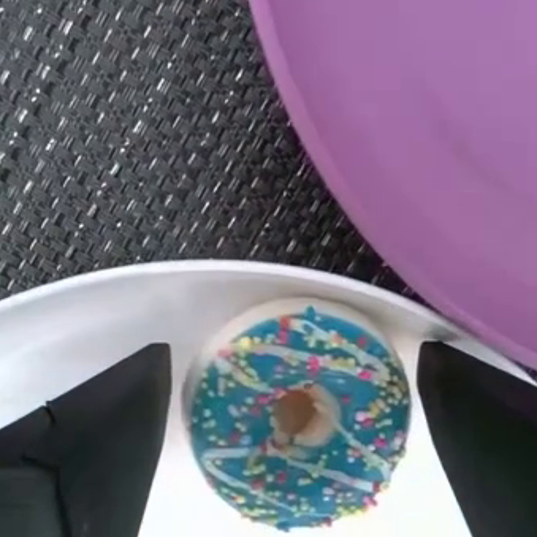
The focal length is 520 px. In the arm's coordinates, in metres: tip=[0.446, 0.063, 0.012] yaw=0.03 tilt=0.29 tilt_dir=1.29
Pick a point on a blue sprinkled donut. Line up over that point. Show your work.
Blue sprinkled donut: at (297, 415)
Going straight down, the gripper lands at: (299, 368)
Offset right in the picture ≈ -0.002 m
Offset up in the picture ≈ -0.007 m
Picture right, in the arm's axes = (cos(yaw), sin(yaw)) = (cos(0.03), sin(0.03)) = (1.000, 0.030)
Picture up, in the arm's axes = (-sin(yaw), cos(yaw)) = (-0.030, 1.000)
Move = offset right * picture right + offset up * picture up = -0.002 * (1.000, 0.030) + (-0.007) * (-0.030, 1.000) = (-0.002, -0.007) m
Target = tip + move = (0.446, 0.063) + (-0.002, -0.007) = (0.444, 0.056) m
Length of the move = sqrt((-0.002)^2 + (-0.007)^2) = 0.007 m
Already lined up (within 0.02 m)? 0.007 < 0.02, so yes
